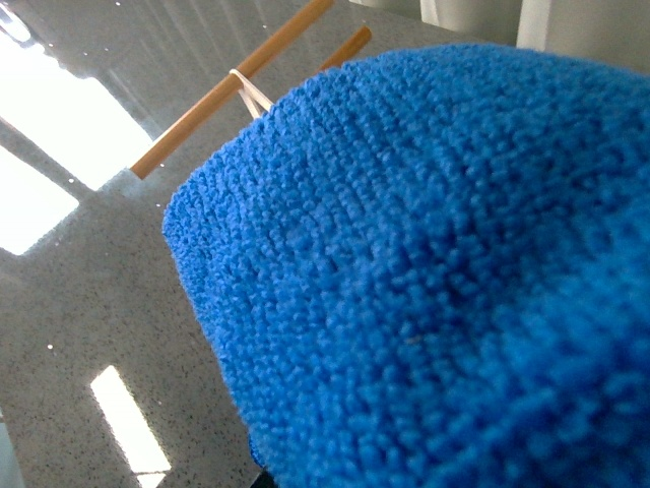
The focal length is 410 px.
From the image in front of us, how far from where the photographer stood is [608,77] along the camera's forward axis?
0.07m

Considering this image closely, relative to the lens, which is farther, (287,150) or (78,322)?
(78,322)

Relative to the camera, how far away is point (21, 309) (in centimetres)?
46.9

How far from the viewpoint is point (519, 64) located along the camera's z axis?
7.5 cm

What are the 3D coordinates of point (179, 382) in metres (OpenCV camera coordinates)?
(-0.133, 0.122, 0.367)

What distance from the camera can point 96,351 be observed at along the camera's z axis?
40.8 cm

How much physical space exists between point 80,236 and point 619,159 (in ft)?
1.88

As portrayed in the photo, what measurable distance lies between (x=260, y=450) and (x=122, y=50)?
2.859ft

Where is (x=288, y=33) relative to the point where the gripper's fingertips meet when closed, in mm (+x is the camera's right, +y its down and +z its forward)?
(-35, -182, 196)

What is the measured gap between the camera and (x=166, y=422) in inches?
13.84

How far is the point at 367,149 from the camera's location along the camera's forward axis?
73 millimetres

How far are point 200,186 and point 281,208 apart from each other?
0.03 metres

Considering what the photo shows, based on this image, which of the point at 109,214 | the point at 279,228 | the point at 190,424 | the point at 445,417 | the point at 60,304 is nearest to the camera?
the point at 445,417

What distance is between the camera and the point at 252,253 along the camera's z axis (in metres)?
0.08

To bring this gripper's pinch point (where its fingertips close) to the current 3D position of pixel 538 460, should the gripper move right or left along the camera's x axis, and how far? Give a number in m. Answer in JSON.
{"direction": "right", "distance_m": 0.017}

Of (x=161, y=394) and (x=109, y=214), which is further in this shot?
(x=109, y=214)

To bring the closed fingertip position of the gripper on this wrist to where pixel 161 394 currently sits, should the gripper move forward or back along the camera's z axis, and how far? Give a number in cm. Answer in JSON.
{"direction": "forward", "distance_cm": 26.4}

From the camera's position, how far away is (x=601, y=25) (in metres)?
0.41

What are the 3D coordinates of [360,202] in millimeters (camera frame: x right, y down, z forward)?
(6, -8, 69)

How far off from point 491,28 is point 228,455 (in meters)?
0.56

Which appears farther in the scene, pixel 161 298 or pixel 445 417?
pixel 161 298

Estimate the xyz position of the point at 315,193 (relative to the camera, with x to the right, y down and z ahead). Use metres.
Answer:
(-0.002, -0.010, 0.074)

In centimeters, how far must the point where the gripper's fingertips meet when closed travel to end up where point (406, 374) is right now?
4.7

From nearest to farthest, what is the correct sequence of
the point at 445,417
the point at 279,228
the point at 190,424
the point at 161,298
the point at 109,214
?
the point at 445,417
the point at 279,228
the point at 190,424
the point at 161,298
the point at 109,214

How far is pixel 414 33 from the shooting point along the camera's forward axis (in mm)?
553

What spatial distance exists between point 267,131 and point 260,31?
644 millimetres

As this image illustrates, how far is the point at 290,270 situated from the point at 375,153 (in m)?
0.03
